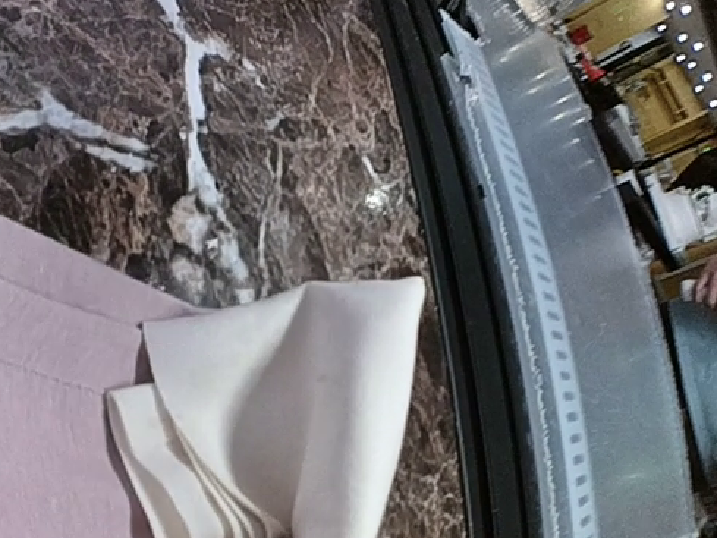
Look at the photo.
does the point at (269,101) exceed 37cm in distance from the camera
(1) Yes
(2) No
(2)
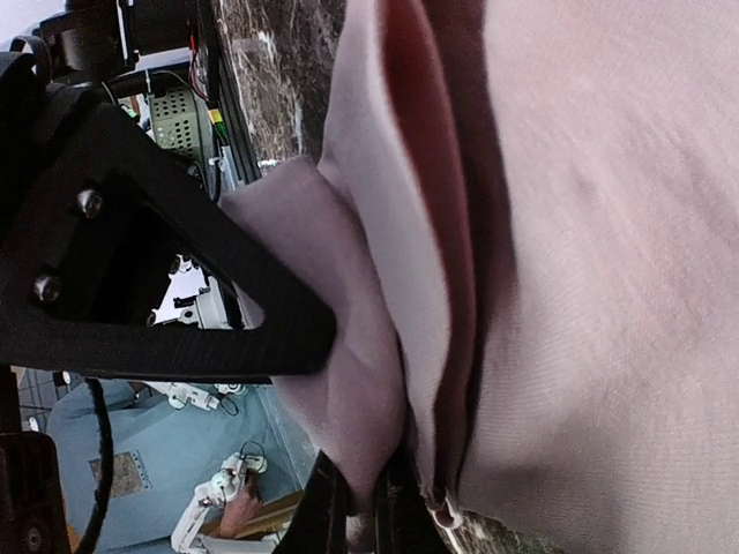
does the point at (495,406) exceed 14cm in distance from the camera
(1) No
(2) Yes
(1)
